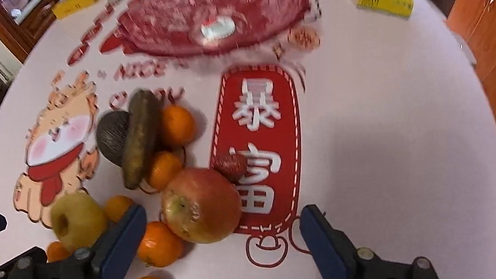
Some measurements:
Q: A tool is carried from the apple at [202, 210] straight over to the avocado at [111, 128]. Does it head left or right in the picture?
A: left
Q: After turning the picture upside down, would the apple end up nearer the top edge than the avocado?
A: yes
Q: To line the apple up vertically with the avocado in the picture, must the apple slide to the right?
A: no
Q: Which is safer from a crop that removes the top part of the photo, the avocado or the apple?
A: the apple
